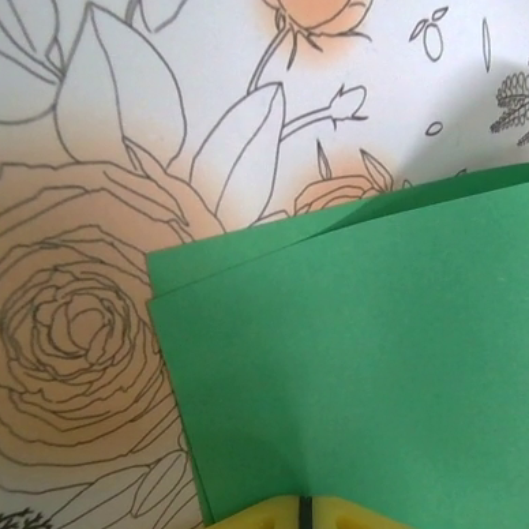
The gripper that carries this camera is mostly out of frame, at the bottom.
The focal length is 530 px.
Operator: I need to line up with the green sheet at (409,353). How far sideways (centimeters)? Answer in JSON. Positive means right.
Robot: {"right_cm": 1.8}
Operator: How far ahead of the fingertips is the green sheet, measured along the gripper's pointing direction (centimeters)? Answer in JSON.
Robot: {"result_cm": 1.1}
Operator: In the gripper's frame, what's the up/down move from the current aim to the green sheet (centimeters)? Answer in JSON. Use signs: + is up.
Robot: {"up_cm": 2.8}
